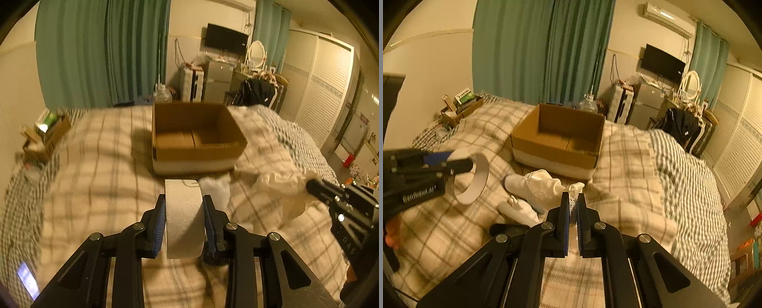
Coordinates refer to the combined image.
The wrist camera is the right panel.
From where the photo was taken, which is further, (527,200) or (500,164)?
(500,164)

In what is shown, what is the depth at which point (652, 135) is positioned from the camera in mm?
473

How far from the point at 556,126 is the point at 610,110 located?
1620 millimetres

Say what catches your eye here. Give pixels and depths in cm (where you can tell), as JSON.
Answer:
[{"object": "white tape roll", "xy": [474, 179]}, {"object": "open cardboard box", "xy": [558, 151], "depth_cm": 31.9}, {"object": "white garment", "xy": [542, 187]}, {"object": "bed", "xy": [626, 165], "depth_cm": 39.4}]

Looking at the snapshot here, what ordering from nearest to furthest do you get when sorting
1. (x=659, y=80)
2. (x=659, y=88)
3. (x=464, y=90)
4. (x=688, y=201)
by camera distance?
(x=688, y=201) < (x=464, y=90) < (x=659, y=88) < (x=659, y=80)

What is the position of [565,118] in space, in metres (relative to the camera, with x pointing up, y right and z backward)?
(0.132, -0.022, -0.461)

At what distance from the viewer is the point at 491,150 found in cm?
35.2

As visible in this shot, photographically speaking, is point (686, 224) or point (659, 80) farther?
point (659, 80)

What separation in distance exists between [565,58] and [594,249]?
8.141 feet

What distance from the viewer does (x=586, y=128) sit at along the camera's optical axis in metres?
0.47

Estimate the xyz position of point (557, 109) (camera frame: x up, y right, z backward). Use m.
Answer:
(0.157, -0.049, -0.444)

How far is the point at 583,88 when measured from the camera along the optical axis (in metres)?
2.20

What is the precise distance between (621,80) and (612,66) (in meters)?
0.25

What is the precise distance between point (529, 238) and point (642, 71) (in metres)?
2.44

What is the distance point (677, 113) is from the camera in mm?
1101

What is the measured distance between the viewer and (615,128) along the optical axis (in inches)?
22.41

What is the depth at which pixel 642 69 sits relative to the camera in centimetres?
173.4

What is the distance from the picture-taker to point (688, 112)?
3.493 ft
